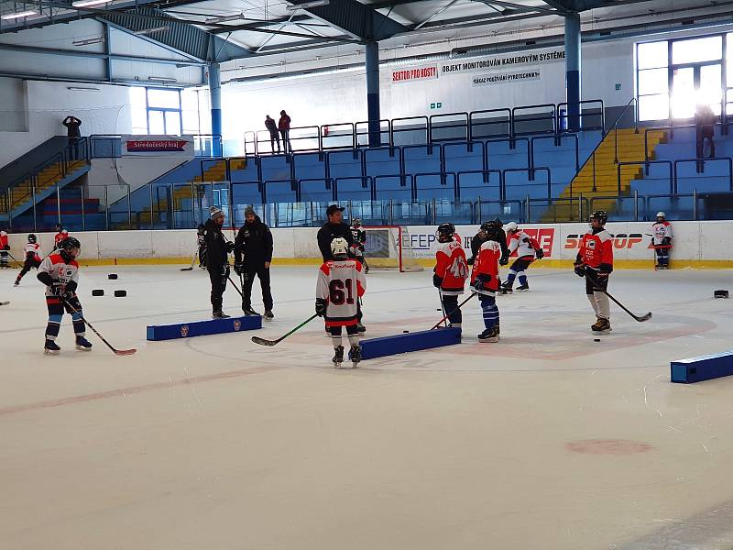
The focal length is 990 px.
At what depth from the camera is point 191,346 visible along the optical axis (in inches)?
431

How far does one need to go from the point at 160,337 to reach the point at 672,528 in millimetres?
8072

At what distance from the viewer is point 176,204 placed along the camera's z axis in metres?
29.5

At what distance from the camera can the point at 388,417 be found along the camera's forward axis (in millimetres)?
6871

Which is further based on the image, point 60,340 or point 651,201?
point 651,201

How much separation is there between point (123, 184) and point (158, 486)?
29.2 m

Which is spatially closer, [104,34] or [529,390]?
[529,390]

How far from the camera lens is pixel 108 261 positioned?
3002 centimetres

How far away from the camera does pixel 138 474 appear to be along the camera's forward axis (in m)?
5.45

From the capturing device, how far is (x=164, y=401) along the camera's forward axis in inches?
303

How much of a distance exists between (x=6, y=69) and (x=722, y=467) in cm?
3657

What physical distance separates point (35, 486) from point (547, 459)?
110 inches

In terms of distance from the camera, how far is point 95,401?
7.69 meters

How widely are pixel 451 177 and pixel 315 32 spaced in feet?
33.9

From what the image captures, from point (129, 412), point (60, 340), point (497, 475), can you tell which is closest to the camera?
point (497, 475)

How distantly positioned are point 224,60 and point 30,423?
34.9 m

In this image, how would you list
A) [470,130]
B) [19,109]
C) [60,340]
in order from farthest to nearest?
[19,109]
[470,130]
[60,340]

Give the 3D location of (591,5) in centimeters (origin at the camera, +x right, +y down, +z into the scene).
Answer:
(688, -822, 3030)

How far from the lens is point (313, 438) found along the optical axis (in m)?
6.23

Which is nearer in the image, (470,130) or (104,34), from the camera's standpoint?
(470,130)

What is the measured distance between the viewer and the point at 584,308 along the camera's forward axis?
46.1 feet

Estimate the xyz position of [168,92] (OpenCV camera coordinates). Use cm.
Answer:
(-841, -775, 4200)

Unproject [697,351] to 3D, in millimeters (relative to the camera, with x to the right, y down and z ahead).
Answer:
(3268, 755, 9781)
